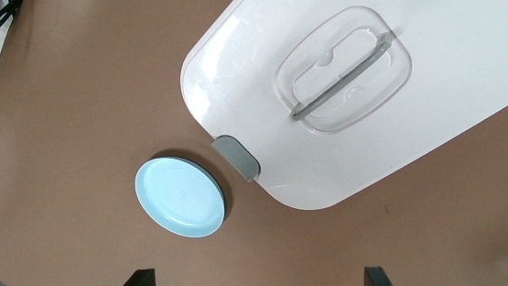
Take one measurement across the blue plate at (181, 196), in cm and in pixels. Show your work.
Actual size ≈ 17.5 cm
Opposite edges: (146, 162), (215, 230)
Apparent size = √((215 − 146)² + (230 − 162)²) = 97 px
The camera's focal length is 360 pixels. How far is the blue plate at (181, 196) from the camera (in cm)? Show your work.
Distance from the camera = focal length × actual size / apparent size = 360 × 17.5 / 97 = 64.9 cm
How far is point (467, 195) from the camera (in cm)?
50.8
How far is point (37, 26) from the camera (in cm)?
57.4
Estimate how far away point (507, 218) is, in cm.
52.5
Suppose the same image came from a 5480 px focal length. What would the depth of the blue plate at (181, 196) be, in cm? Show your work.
Distance from the camera = focal length × actual size / apparent size = 5480 × 17.5 / 97 = 988.7 cm
